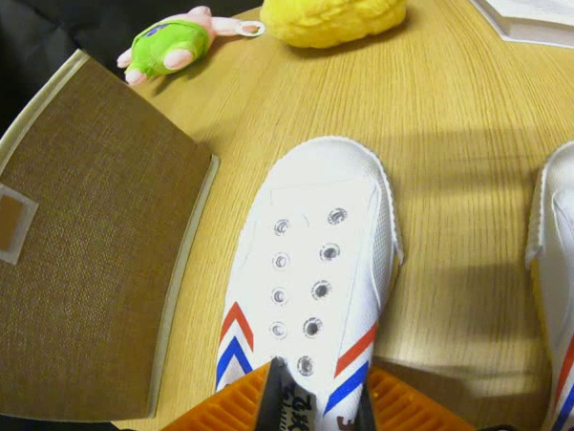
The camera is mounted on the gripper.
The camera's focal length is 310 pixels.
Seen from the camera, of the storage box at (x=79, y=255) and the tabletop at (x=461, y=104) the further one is the tabletop.
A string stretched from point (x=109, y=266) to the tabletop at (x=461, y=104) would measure 11.5 inches.
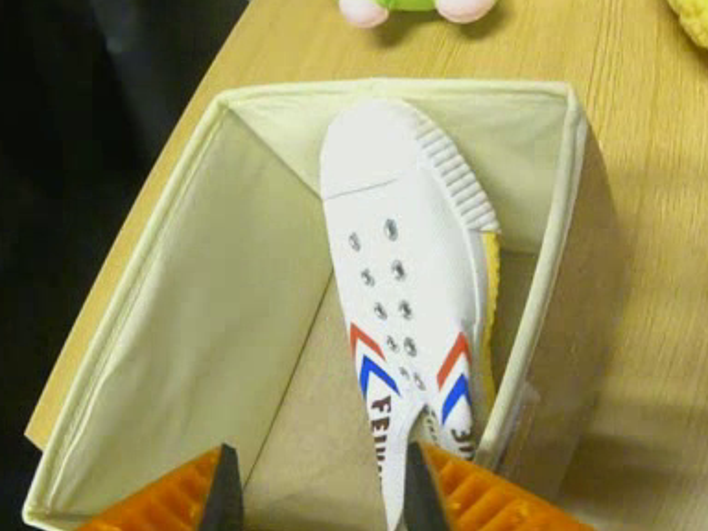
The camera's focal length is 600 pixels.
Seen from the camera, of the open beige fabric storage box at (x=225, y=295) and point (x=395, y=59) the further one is point (x=395, y=59).
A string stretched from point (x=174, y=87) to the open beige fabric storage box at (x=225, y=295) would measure 33.6 inches.
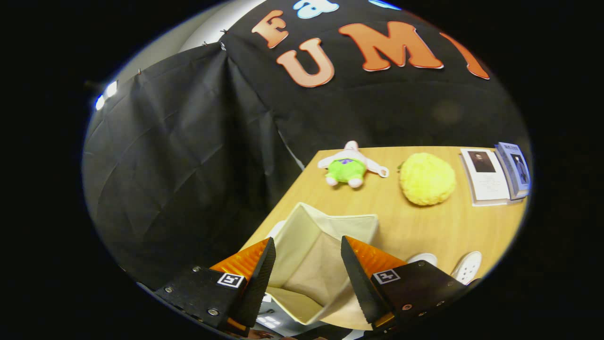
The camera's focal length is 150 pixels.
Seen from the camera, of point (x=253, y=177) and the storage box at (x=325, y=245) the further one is point (x=253, y=177).
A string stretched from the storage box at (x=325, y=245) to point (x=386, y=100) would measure 29.2 inches.
